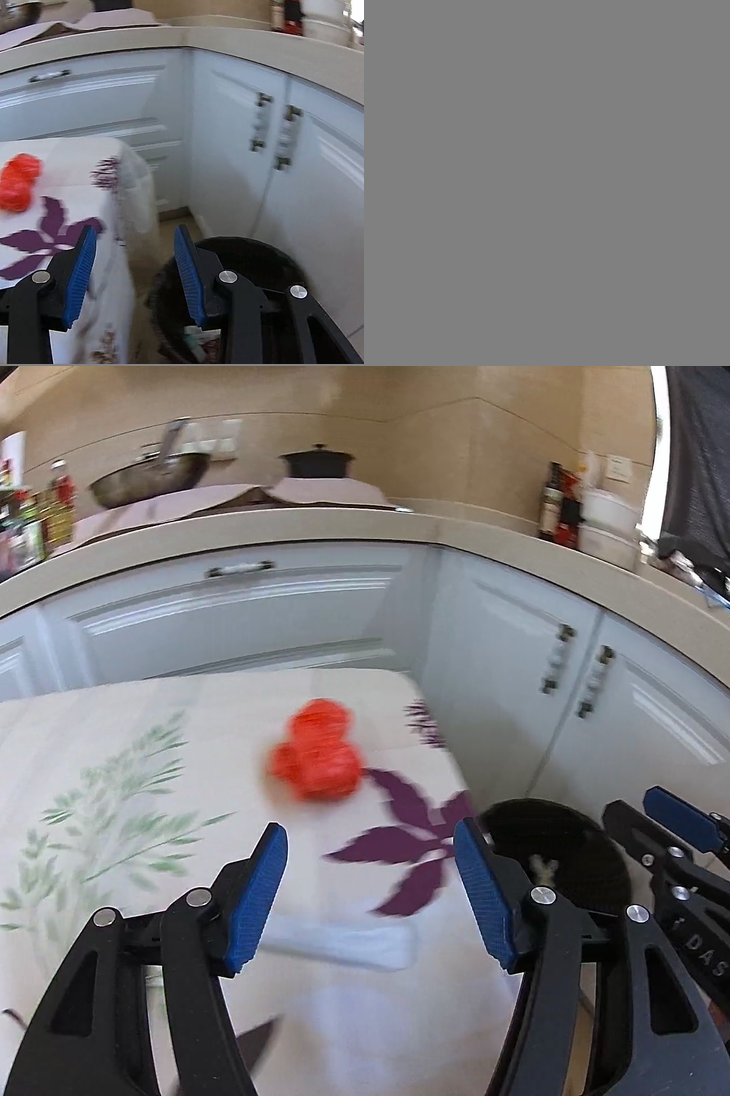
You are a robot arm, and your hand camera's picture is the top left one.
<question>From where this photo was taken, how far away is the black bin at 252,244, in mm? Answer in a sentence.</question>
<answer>The black bin at 252,244 sits 436 mm from the camera.</answer>
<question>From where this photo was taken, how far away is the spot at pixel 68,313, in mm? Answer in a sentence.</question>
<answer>The spot at pixel 68,313 sits 62 mm from the camera.</answer>
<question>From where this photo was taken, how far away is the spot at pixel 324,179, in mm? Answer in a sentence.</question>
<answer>The spot at pixel 324,179 sits 331 mm from the camera.</answer>
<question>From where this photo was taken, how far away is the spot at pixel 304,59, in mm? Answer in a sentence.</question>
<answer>The spot at pixel 304,59 sits 278 mm from the camera.</answer>
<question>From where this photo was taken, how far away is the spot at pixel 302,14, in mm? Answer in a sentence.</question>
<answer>The spot at pixel 302,14 sits 607 mm from the camera.</answer>
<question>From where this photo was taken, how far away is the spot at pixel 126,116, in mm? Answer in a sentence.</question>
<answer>The spot at pixel 126,116 sits 694 mm from the camera.</answer>
